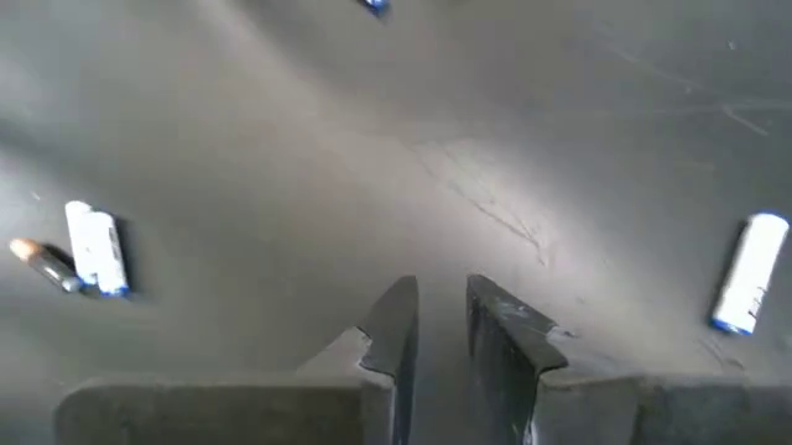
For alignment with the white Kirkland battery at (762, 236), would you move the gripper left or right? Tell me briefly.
Easy: right.
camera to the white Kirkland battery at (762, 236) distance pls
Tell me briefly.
147 mm.
